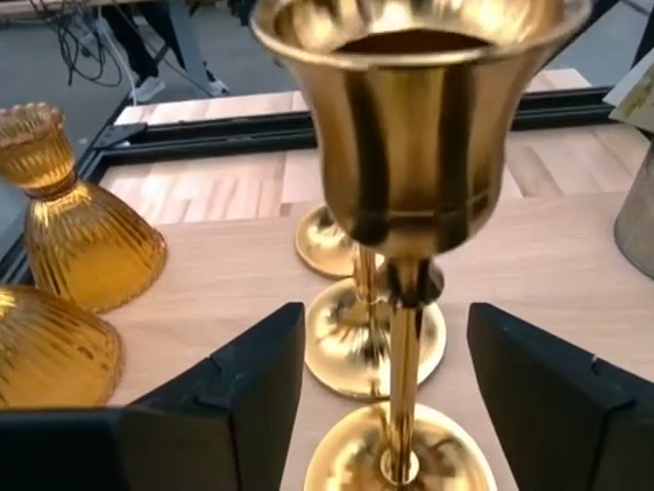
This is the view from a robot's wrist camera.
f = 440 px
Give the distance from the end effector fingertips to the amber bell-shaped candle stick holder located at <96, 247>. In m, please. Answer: 0.176 m
